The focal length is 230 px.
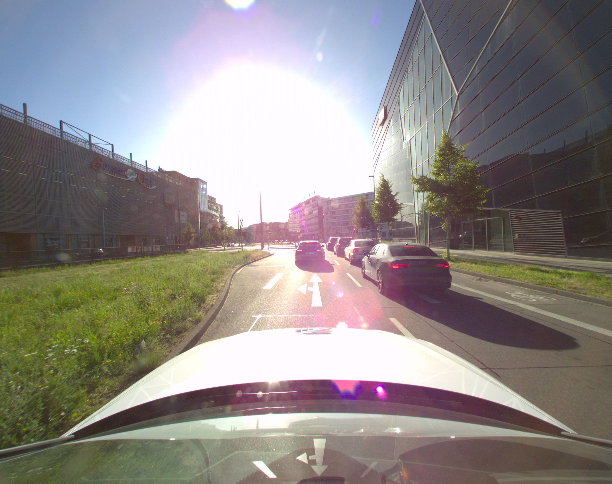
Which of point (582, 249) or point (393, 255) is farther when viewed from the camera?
point (582, 249)

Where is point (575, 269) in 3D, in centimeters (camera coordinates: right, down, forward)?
(894, 95, 773)

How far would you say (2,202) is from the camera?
33.6 m

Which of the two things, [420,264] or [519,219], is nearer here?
[420,264]

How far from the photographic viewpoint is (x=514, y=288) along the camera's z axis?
6504mm

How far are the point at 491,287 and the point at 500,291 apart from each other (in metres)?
0.59

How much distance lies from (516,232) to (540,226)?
54.1 inches

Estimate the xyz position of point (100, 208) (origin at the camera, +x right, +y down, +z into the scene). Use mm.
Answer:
(-45135, -6761, 49277)

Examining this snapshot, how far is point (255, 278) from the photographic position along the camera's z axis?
9.34m

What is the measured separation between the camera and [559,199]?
10.9 meters

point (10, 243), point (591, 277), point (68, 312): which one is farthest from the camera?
point (10, 243)

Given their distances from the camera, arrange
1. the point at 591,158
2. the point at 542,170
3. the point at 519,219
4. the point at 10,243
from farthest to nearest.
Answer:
the point at 10,243 > the point at 519,219 > the point at 542,170 > the point at 591,158

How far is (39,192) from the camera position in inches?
1511

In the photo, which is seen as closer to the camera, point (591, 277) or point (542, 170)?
point (591, 277)

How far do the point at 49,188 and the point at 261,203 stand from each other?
1423 inches

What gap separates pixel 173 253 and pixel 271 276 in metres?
28.0

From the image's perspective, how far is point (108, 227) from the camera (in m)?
51.5

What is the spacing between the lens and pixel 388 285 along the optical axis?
5871 millimetres

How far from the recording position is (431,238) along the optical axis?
75.3 ft

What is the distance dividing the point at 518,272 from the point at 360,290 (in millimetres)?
5936

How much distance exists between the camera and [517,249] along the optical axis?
13322 millimetres

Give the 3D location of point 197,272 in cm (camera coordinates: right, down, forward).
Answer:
(-459, 128, 932)

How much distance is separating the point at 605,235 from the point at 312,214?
114 ft
